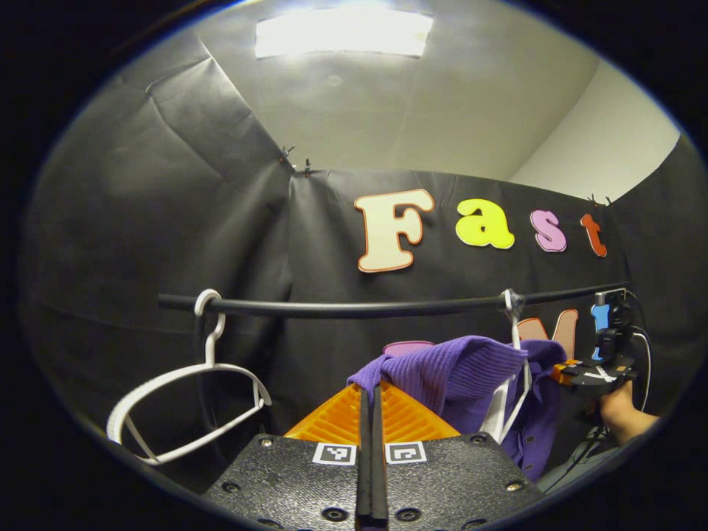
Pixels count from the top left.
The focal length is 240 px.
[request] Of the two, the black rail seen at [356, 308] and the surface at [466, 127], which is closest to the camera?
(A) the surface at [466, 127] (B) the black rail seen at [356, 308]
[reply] (B)
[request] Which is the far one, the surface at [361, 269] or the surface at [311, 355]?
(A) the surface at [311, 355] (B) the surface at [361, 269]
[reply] (B)
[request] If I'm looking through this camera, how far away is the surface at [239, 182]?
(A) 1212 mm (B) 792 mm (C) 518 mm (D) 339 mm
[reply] (C)
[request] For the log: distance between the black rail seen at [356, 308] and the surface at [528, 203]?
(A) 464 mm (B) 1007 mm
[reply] (B)
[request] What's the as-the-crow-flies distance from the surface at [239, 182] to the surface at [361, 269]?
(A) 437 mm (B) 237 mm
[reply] (A)
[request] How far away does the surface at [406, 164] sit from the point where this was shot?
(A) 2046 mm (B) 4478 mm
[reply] (A)
